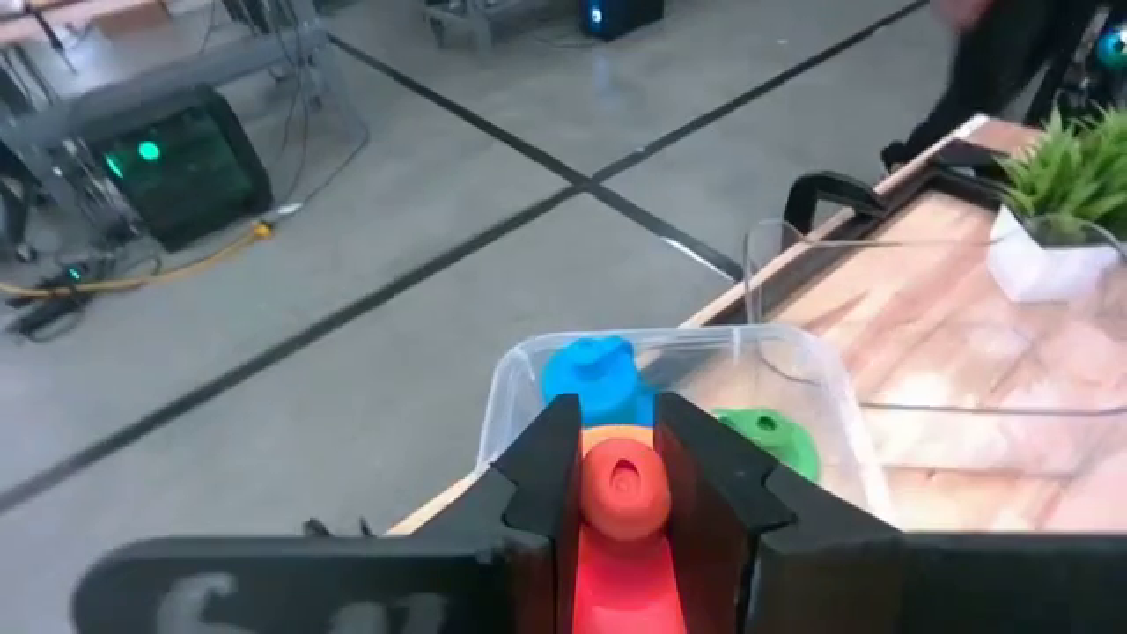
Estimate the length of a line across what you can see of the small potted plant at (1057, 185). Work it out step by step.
Actual span ≈ 15.3 cm
Edges: (1057, 113), (1057, 300)
Apparent span = 300 - 113 = 187 px
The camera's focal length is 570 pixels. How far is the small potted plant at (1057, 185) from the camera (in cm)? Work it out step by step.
Depth = focal length * actual span / apparent span = 570 * 15.3 / 187 = 46.6 cm
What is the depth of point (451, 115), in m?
2.88
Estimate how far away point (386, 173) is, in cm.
253.3
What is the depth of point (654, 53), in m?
3.11
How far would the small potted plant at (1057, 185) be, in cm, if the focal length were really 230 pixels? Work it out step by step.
Depth = focal length * actual span / apparent span = 230 * 15.3 / 187 = 18.8 cm
